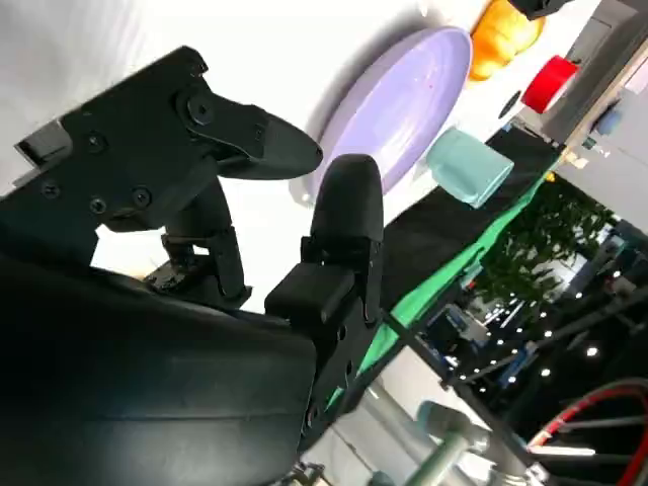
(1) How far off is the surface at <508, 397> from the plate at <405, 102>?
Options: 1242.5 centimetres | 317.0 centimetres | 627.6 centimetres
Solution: 627.6 centimetres
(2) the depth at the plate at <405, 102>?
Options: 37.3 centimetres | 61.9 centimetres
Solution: 37.3 centimetres
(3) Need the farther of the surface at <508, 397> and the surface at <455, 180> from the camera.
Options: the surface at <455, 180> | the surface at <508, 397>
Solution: the surface at <508, 397>
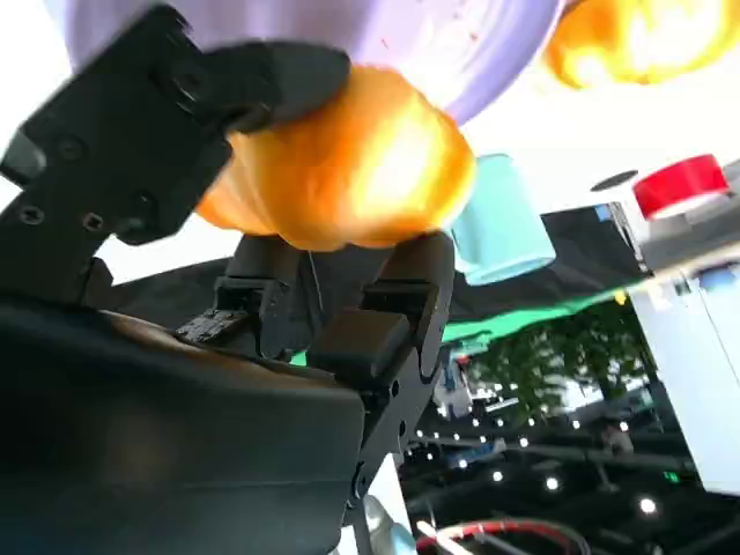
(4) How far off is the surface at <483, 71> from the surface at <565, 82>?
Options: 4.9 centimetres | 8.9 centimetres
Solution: 4.9 centimetres
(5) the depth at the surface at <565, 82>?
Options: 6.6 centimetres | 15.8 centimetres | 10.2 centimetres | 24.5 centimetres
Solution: 24.5 centimetres
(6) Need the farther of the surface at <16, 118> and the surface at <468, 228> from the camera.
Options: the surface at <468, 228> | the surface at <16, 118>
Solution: the surface at <468, 228>
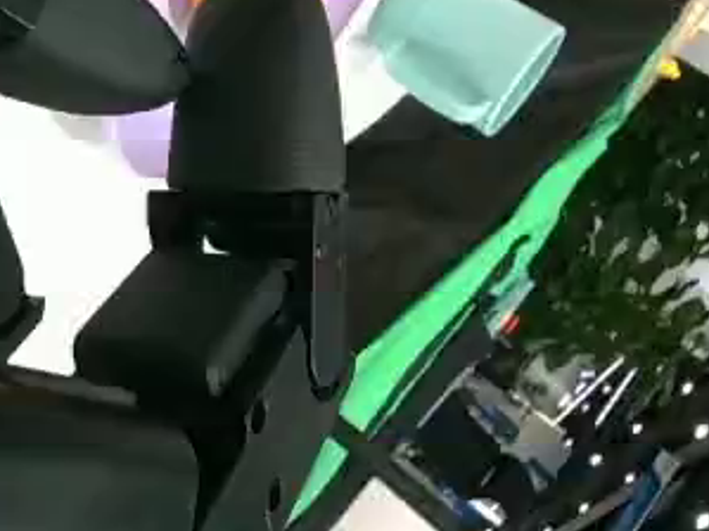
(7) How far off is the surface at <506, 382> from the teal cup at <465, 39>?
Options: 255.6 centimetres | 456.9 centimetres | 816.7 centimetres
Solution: 456.9 centimetres
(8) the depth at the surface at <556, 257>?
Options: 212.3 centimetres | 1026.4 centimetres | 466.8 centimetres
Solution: 466.8 centimetres
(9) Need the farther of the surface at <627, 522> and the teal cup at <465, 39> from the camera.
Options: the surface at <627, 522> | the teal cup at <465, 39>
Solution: the surface at <627, 522>
